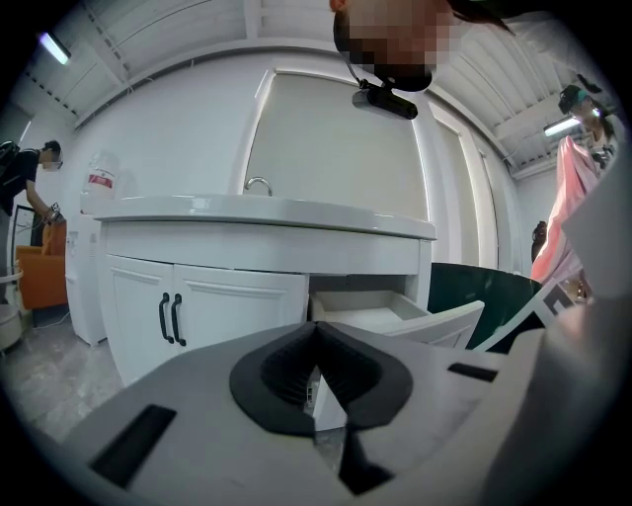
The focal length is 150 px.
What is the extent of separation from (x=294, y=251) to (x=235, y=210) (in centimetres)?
13.8

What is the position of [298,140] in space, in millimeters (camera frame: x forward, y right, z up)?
(963, -121, 823)

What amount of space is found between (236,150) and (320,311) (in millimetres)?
965

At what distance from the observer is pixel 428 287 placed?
340 mm

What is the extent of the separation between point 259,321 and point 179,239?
0.798 ft

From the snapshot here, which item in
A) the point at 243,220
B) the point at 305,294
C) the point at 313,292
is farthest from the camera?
the point at 313,292

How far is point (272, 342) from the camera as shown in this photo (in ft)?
0.247

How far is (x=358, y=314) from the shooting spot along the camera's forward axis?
14.88 inches

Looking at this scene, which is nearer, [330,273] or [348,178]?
[330,273]

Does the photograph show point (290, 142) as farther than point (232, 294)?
Yes

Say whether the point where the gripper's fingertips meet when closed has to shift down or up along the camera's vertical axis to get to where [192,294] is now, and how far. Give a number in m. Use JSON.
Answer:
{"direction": "down", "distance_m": 0.037}

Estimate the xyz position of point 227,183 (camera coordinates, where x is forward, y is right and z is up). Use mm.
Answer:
(713, -480, 373)

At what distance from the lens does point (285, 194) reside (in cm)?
93.8

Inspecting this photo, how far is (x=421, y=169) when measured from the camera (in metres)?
1.144

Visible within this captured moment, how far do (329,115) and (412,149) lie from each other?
0.854m

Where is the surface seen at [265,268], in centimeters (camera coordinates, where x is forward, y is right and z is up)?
(28.2, -9.7, -3.4)

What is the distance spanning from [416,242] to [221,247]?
45.0 centimetres

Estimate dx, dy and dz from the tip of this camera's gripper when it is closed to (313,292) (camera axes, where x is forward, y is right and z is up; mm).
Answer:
(256, -12, -49)

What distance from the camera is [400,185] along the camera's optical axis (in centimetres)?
108.7

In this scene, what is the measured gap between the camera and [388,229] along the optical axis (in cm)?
31.6

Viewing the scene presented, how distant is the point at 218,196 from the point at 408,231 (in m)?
0.422

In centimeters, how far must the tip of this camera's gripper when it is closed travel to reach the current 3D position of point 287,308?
19.8

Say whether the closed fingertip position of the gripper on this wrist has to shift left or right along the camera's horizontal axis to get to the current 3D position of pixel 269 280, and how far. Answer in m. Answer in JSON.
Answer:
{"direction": "left", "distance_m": 0.098}

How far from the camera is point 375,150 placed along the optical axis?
1.063 metres

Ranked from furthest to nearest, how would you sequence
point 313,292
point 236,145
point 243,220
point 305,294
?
point 236,145 > point 313,292 > point 305,294 > point 243,220

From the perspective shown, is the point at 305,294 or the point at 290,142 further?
the point at 290,142

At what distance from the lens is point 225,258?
0.884 feet
